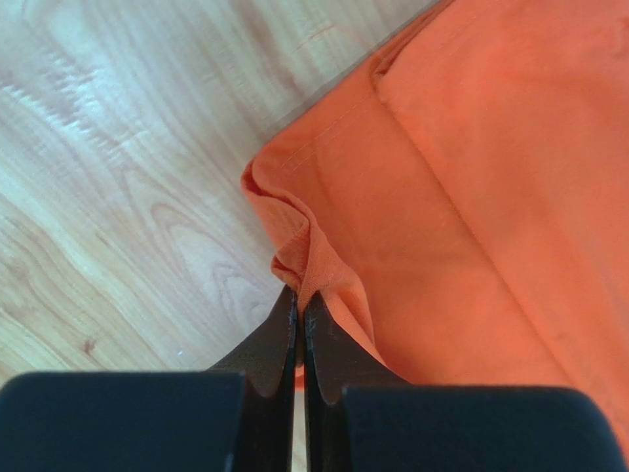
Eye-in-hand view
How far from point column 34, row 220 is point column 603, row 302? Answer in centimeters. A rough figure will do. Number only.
33
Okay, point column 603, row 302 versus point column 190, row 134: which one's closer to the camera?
point column 190, row 134
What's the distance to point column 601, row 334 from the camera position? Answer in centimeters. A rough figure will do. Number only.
29
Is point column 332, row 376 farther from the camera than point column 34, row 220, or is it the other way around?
point column 34, row 220
